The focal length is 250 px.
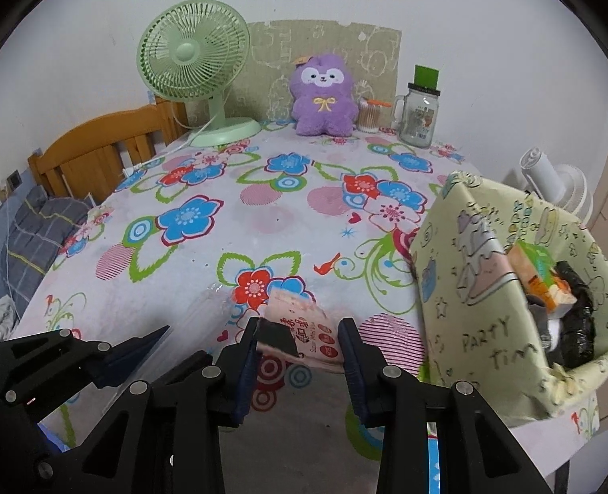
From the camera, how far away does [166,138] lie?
22.68 inches

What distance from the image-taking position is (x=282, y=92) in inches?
21.27

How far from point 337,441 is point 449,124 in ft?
2.418

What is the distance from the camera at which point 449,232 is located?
13.9 centimetres

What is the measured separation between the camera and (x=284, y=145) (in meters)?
0.439

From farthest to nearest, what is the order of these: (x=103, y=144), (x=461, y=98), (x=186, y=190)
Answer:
(x=103, y=144) > (x=461, y=98) > (x=186, y=190)

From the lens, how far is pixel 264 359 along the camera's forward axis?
0.507 ft

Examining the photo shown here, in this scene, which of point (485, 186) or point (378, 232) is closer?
point (485, 186)

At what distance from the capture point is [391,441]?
47 millimetres

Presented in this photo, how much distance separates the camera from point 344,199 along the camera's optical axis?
0.296 metres

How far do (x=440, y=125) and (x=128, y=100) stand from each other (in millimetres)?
917

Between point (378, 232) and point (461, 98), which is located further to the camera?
point (461, 98)

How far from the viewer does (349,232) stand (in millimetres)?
250

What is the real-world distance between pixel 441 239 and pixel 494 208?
0.207 feet

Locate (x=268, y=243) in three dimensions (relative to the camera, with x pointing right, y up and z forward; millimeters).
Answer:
(-34, 3, 238)

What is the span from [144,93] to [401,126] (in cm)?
70.7

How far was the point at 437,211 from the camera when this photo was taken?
6.34 inches

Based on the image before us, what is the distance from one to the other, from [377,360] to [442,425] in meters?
0.037

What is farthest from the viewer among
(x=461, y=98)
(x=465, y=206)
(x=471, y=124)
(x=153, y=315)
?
(x=471, y=124)

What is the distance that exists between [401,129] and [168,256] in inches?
19.98

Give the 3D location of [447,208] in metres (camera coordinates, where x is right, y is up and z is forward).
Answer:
(0.096, 0.027, 0.145)

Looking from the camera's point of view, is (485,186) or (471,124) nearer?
(485,186)

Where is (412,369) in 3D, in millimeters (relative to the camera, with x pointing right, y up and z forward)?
(76, -84, 144)
